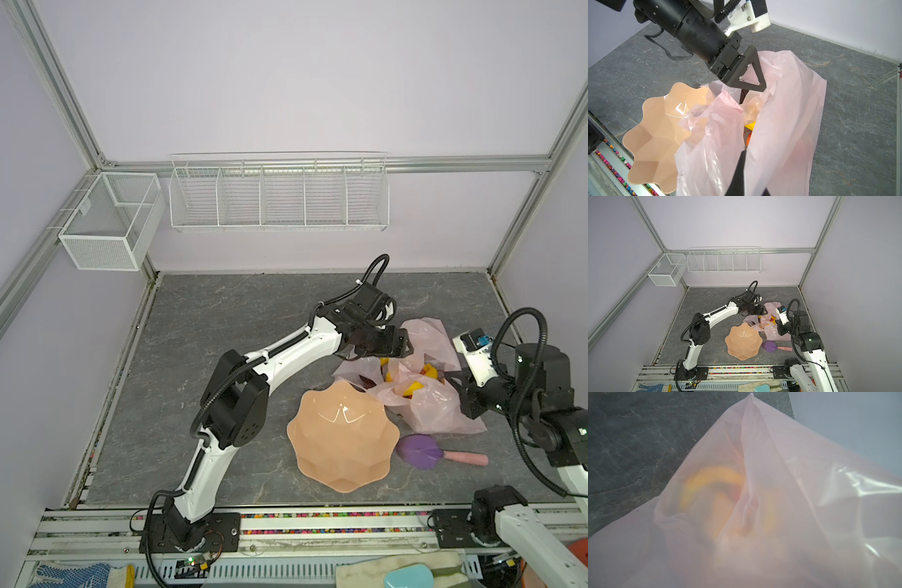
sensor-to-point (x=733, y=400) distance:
23.7 centimetres
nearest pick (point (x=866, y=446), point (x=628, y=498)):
point (x=628, y=498)
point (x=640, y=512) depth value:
15.1 centimetres
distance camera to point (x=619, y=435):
14.2 centimetres
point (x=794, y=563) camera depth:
16.2 centimetres
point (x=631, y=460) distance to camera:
14.8 centimetres
